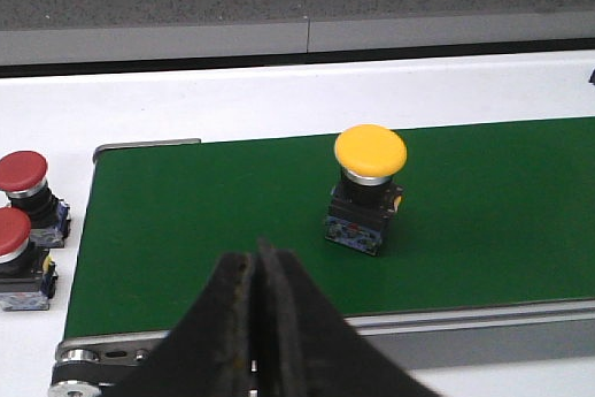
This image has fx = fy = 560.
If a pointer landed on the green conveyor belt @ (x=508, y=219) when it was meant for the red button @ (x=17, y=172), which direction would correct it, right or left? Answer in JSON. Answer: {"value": "left"}
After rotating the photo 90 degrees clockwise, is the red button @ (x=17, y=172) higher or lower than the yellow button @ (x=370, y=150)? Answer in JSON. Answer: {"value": "higher"}
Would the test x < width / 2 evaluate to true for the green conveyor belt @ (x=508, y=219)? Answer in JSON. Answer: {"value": "no"}
